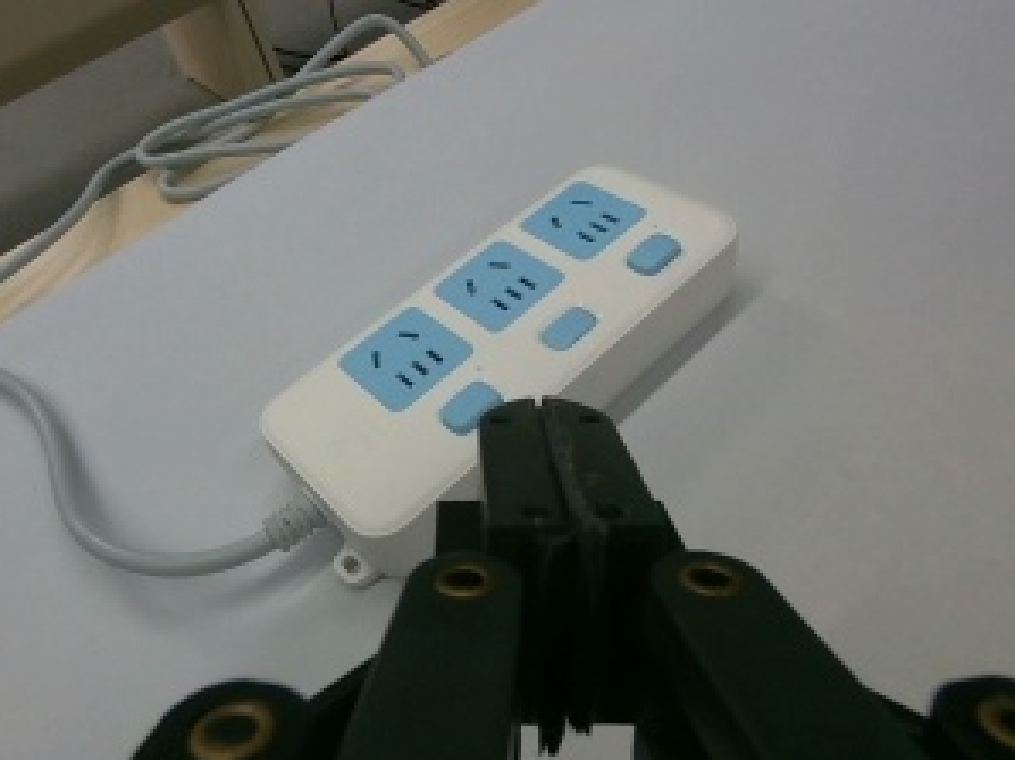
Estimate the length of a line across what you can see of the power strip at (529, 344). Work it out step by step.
Real size ≈ 18.7 cm
Edge pixels: (269, 536), (713, 209)
Size in pixels = √((713 - 269)² + (536 - 209)²) = 551 px
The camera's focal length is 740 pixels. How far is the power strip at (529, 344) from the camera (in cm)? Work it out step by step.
Distance from the camera = focal length × real size / size in pixels = 740 × 18.7 / 551 = 25.1 cm
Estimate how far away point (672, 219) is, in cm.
26.3
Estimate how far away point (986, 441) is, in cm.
22.1
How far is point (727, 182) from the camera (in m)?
0.319
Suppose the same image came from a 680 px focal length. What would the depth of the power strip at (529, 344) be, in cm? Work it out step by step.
Distance from the camera = focal length × real size / size in pixels = 680 × 18.7 / 551 = 23.1 cm
